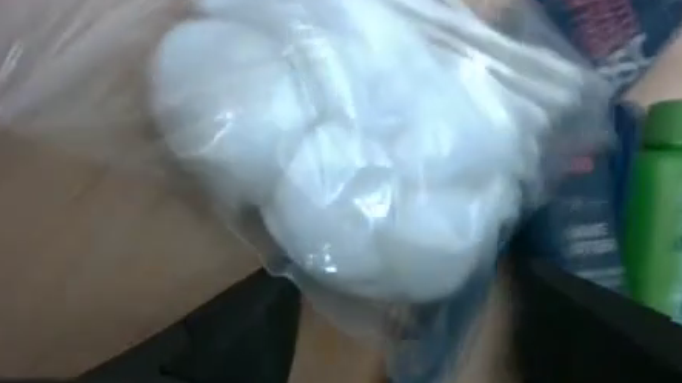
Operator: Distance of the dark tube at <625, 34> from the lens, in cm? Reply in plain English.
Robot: I'd say 13.6cm.
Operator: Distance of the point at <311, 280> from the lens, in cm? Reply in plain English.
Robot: I'd say 9.9cm.
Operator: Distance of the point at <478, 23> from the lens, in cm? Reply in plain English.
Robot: I'd say 10.8cm.
